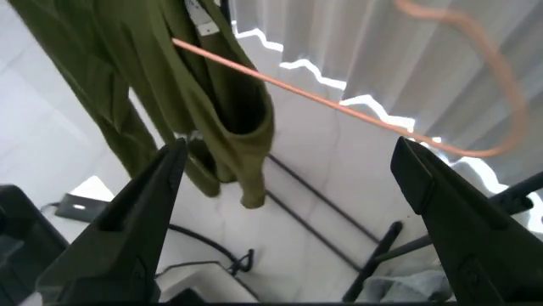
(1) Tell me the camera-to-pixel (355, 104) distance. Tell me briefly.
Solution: I'd say 146 centimeters.
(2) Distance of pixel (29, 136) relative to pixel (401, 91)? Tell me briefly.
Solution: About 187 centimeters, straight-line.
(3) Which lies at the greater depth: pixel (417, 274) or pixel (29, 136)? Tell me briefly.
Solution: Pixel (29, 136) is further away.
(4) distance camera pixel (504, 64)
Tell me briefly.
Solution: Roughly 88 centimeters.
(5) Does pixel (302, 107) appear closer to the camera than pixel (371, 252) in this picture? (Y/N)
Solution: N
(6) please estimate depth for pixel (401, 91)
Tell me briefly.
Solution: Roughly 123 centimeters from the viewpoint.
